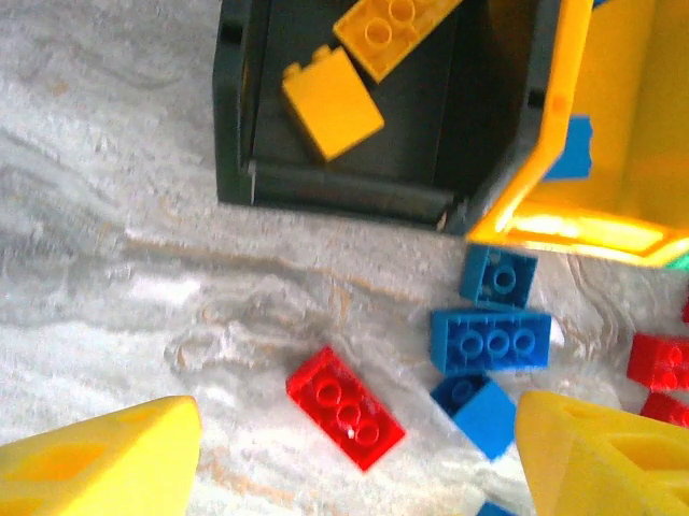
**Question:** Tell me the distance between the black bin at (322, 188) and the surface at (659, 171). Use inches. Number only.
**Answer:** 7.6

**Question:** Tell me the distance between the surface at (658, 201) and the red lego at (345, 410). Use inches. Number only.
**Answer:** 8.2

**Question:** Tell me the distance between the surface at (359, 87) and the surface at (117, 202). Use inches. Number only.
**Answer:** 5.1

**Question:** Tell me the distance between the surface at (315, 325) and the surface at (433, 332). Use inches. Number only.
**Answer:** 2.6

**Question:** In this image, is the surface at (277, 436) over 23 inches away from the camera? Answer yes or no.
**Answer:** No.

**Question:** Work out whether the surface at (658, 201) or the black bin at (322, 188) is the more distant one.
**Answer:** surface at (658, 201)

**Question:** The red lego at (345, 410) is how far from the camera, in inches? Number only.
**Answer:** 8.8

